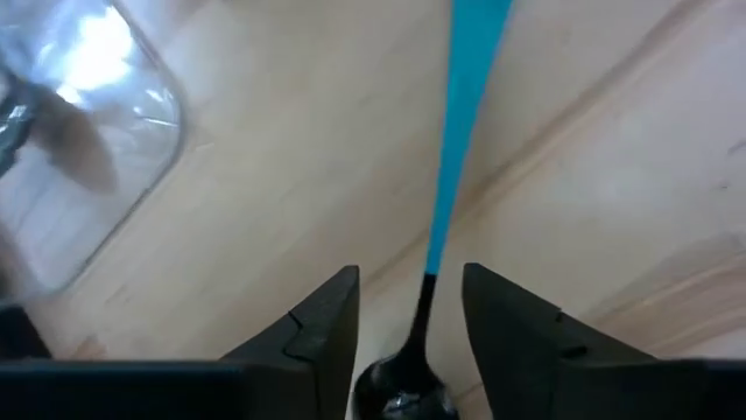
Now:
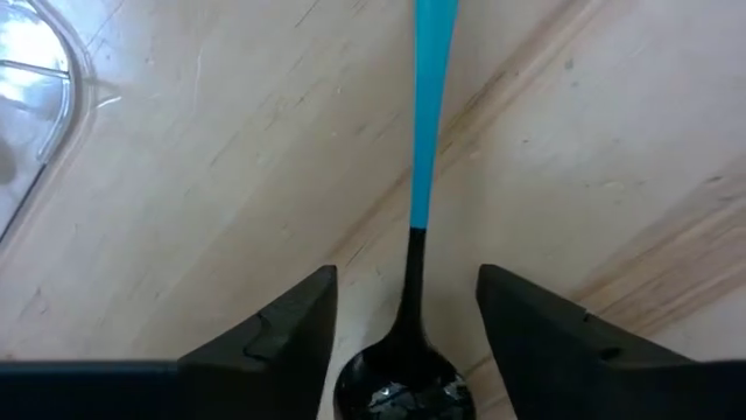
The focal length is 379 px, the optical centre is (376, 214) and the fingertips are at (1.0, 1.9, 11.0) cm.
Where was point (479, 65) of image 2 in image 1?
[492, 155]
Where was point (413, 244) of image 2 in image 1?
[425, 285]
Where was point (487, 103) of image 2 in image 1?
[496, 185]
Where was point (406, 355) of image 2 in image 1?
[411, 367]
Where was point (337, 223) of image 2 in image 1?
[371, 262]
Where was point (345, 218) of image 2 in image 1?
[377, 259]
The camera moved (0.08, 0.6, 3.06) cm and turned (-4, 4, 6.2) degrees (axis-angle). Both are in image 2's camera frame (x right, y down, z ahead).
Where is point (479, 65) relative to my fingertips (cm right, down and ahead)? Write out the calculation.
Match in image 1: (492, 155)
Lens distortion: small
With the camera's turn undone = (492, 155) rotated by (4, -4, -6.2) degrees = (457, 118)
Shift in y = 118 - 65 = 53 px
Pixels from centre = 118 - 214 = -96 px
Depth = (focal length * move down - pixels from centre * move ahead) / shift = (379 * 0.6 - (-96) * 3.06) / 53 = (227.4 - (-293.76)) / 53 = 521.16 / 53 = 9.8 cm
Right of the camera = (x - centre x) * depth / focal length = (479 - 376) * 9.8 / 379 = 2.7 cm
Down from the camera = (y - centre y) * depth / focal length = (65 - 214) * 9.8 / 379 = -3.9 cm
From the fingertips = (right, down, depth) - fingertips = (2.7, -3.9, 9.8) - (1.0, 1.9, 11.0) = (1.7, -5.8, -1.2) cm
Between the fingers? no
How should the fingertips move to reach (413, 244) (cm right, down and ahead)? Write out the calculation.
Match in image 1: (425, 285)
Lens distortion: small
With the camera's turn undone = (425, 285) rotated by (4, -4, -6.2) degrees = (404, 253)
Shift in x = 404 - 413 = -9 px, too small to triangulate
Depth ~ 10.8 cm
Right of the camera = (x - centre x) * depth / focal length = (413 - 376) * 10.8 / 379 = 1.1 cm
Down from the camera = (y - centre y) * depth / focal length = (244 - 214) * 10.8 / 379 = 0.9 cm
From the fingertips = (right, down, depth) - fingertips = (1.1, 0.9, 10.8) - (1.0, 1.9, 11.0) = (0.1, -1.0, -0.2) cm
Between the fingers? maybe
